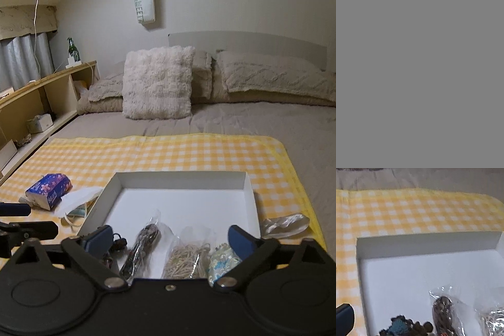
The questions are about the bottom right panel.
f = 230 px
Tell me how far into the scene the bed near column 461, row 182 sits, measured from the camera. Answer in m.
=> 0.785 meters
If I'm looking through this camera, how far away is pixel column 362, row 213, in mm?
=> 543 millimeters
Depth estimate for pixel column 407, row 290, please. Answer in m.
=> 0.381 meters
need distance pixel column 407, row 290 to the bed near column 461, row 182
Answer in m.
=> 0.538 meters
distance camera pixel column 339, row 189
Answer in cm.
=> 61.2 centimeters
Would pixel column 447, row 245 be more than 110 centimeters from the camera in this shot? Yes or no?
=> no
